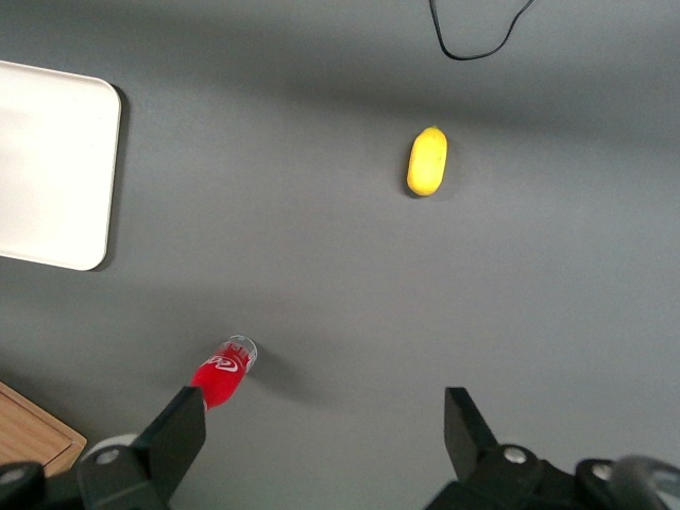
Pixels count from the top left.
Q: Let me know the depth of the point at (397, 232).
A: 22.6 inches.
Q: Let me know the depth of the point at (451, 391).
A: 5.4 inches.
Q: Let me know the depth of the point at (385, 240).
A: 22.6 inches.
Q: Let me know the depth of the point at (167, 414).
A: 4.7 inches.
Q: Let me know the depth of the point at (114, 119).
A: 21.9 inches.
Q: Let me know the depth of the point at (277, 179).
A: 22.3 inches.
